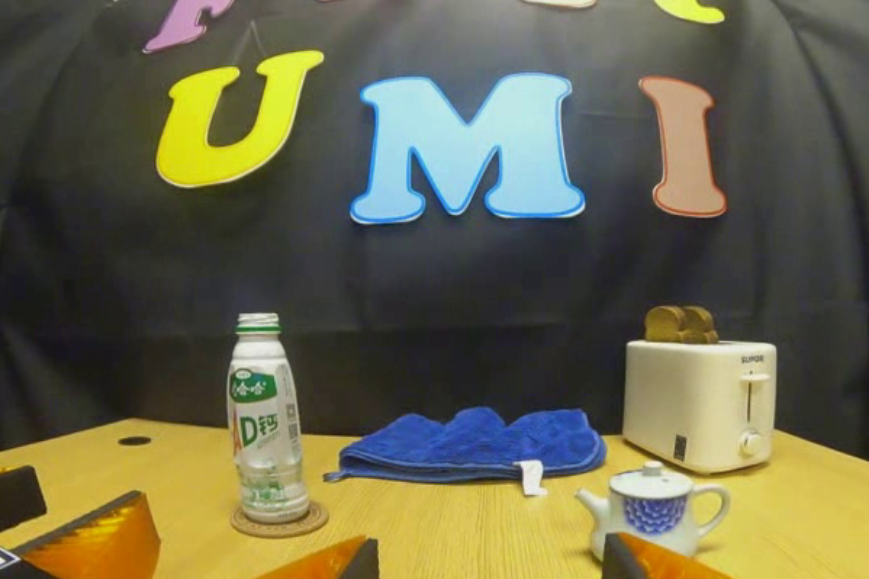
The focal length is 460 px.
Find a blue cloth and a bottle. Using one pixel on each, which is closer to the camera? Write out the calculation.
Blue cloth: pixel (466, 449), depth ≈ 50.5 cm
Bottle: pixel (260, 383), depth ≈ 33.8 cm
Comparison: 33.8 < 50.5
Closer: bottle
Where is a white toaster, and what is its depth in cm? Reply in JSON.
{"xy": [698, 388], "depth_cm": 47.0}
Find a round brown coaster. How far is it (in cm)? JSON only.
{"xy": [311, 518], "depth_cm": 36.3}
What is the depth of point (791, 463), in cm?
45.7
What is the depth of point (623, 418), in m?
0.704
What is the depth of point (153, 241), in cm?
63.6
